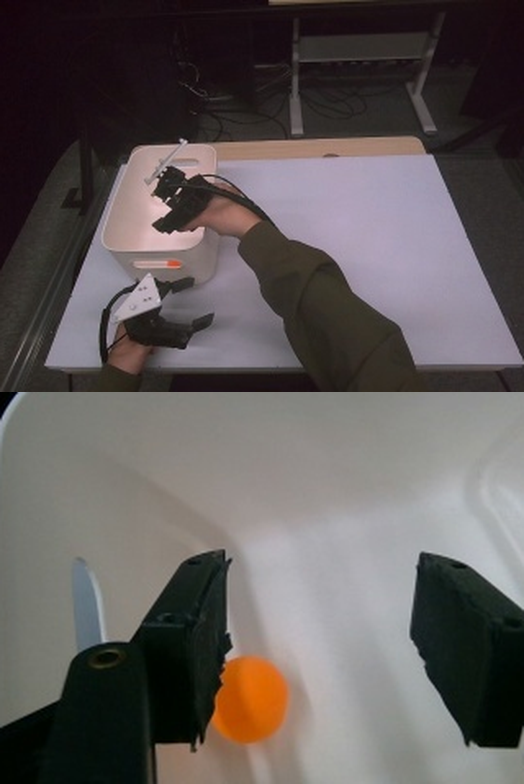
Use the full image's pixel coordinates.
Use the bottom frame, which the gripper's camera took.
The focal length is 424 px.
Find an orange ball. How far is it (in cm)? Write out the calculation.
Position in the image: (251, 699)
Edge pixels: (241, 744), (262, 659)
Span in the image = √((262 − 241)² + (744 − 659)²) = 88 px
Physical span ≈ 4.2 cm
Depth = focal length × physical span / span in the image = 424 × 4.2 / 88 = 20.2 cm
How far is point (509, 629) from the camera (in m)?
0.067
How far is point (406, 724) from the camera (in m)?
0.220
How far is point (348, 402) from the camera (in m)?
0.192
